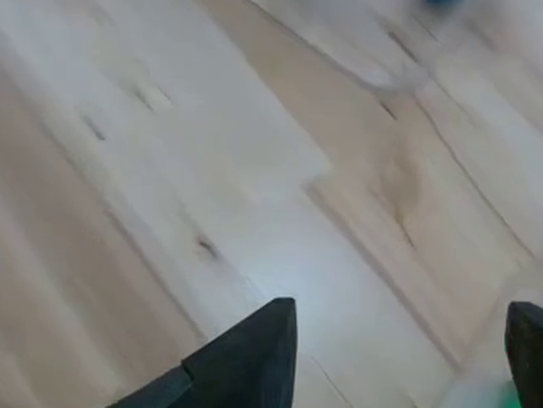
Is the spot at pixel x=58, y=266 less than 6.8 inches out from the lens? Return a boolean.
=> False
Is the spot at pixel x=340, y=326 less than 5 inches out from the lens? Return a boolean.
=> False
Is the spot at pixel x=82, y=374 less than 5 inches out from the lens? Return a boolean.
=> False
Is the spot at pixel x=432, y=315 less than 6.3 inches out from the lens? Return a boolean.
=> False
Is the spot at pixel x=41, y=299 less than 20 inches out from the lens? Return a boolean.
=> True
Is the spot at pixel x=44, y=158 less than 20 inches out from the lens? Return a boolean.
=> True
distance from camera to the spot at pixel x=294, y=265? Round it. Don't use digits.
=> Nine inches
